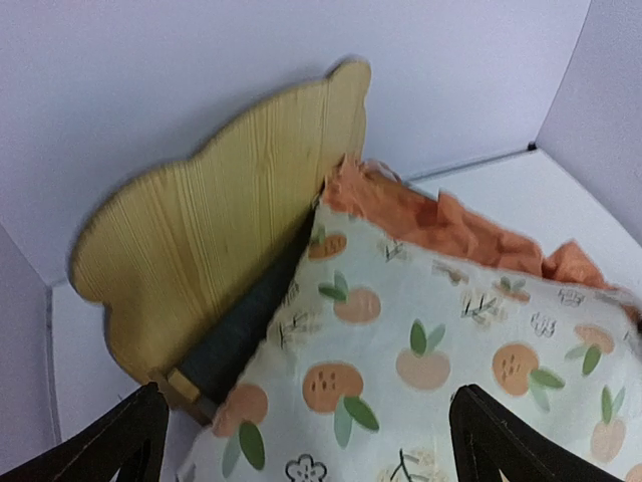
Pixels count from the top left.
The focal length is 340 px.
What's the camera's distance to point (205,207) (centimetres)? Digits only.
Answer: 22.7
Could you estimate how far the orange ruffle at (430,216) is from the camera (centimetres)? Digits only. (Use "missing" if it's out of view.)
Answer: 42.2
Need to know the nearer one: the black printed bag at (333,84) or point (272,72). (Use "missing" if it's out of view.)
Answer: missing
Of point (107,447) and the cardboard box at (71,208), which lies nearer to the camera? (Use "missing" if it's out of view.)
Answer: missing
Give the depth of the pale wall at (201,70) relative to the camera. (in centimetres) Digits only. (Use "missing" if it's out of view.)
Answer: 32.6
